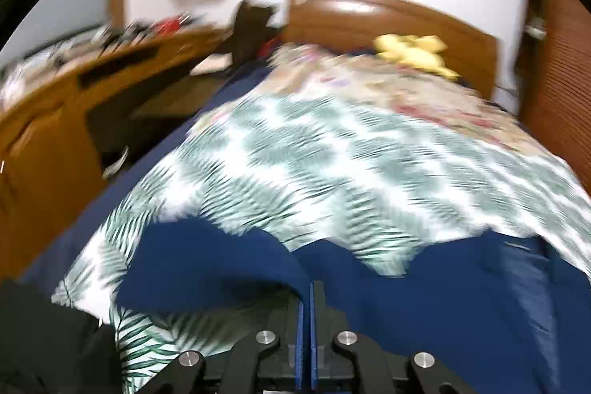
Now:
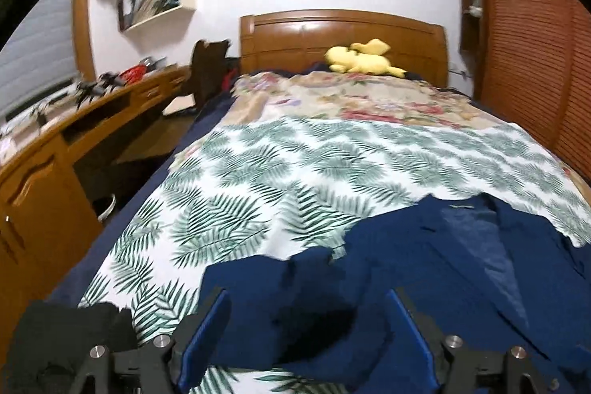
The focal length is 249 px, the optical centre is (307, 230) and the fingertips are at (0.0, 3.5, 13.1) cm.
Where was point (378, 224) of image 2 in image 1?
[442, 256]
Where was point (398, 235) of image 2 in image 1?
[462, 274]
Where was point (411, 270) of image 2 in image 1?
[466, 318]
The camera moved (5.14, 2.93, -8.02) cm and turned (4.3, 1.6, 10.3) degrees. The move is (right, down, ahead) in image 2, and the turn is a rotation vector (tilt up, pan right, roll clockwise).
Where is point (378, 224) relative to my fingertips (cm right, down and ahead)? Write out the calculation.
Same point in image 1: (442, 256)
Lens distortion: too large to triangulate
Depth by eye ≈ 33.5 cm
Right of the camera = (x - centre x) · depth / focal length = (378 - 307) · 33.5 / 249 = 9.6 cm
Down from the camera = (y - centre y) · depth / focal length = (224 - 230) · 33.5 / 249 = -0.8 cm
From the fingertips = (right, down, depth) - fingertips = (9.6, -0.8, 33.5) - (0.0, 3.5, 13.1) = (9.6, -4.3, 20.4) cm
Between the fingers? no
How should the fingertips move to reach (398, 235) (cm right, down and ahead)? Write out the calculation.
Same point in image 1: (462, 274)
Lens distortion: too large to triangulate
Depth by eye ≈ 32.0 cm
Right of the camera ≈ 12.3 cm
Down from the camera ≈ 0.6 cm
From the fingertips = (right, down, depth) - fingertips = (12.3, 0.6, 32.0) - (0.0, 3.5, 13.1) = (12.3, -2.9, 18.9) cm
Between the fingers? no
